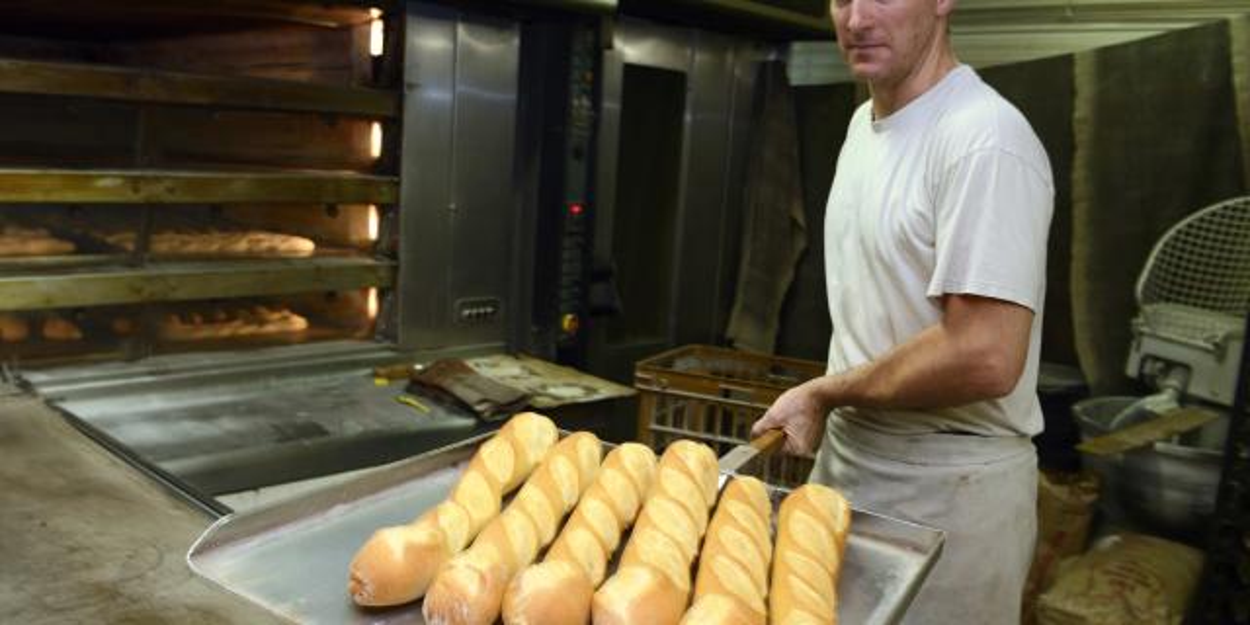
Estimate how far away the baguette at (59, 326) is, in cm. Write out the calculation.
Endpoints: (41, 331), (82, 331)
Actual size ≈ 10.2 cm
Size in the image = 82 − 41 = 41 px
Focal length ≈ 980 px
Depth = focal length × actual size / size in the image = 980 × 10.2 / 41 = 243.8 cm
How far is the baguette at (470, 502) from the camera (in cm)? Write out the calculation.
Endpoints: (546, 416), (356, 605)
Actual size ≈ 36.6 cm
Size in the image = √((546 − 356)² + (605 − 416)²) = 268 px
Depth = focal length × actual size / size in the image = 980 × 36.6 / 268 = 133.8 cm
